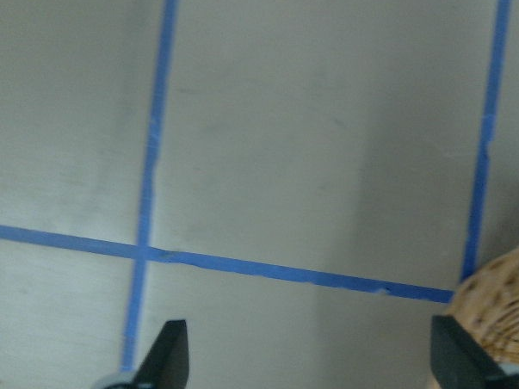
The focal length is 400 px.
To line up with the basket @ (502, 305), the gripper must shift right.
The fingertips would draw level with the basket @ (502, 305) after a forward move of 0.054 m.
